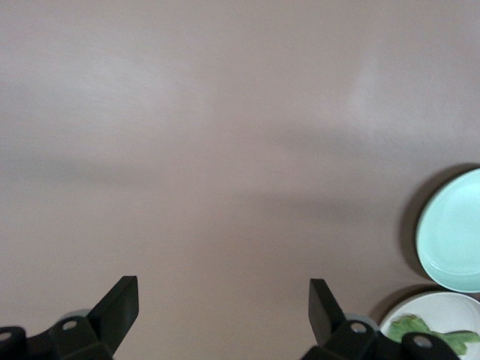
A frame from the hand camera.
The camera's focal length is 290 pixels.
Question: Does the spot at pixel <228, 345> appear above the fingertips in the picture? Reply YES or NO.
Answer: NO

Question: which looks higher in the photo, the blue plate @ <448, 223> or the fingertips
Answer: the blue plate @ <448, 223>

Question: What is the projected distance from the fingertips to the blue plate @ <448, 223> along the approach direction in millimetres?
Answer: 266 mm

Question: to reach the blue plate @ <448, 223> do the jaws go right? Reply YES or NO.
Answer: YES

